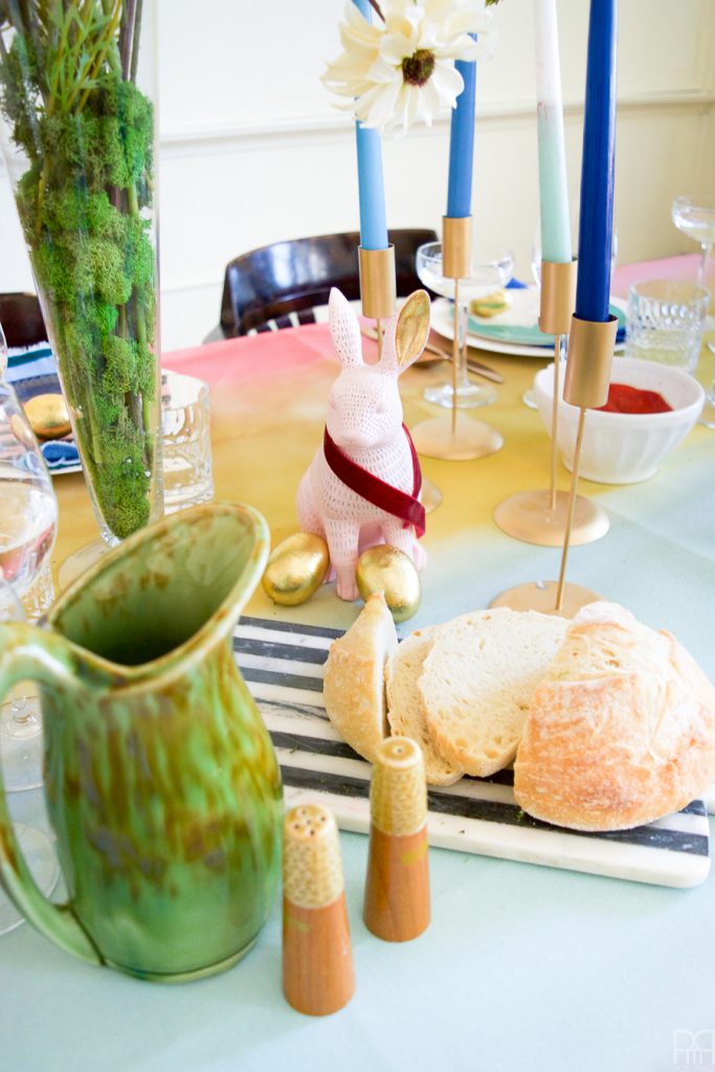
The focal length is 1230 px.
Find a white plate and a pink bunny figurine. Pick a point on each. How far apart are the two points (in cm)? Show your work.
White plate: at (491, 343), depth ~ 123.1 cm
Pink bunny figurine: at (366, 446), depth ~ 79.6 cm
Gap in the image plane ~ 18.6 cm
Depth gap = 123.1 - 79.6 = 43.5 cm
Total distance = sqrt(gap in the image plane**2 + depth gap**2) = sqrt(18.6**2 + 43.5**2) = 47.3 cm
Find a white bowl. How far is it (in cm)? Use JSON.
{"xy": [622, 430], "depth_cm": 94.0}
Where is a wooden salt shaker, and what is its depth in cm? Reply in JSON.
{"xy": [315, 913], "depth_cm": 56.4}
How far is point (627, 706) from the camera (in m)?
0.648
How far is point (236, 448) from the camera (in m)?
1.075
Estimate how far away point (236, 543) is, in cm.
60.2
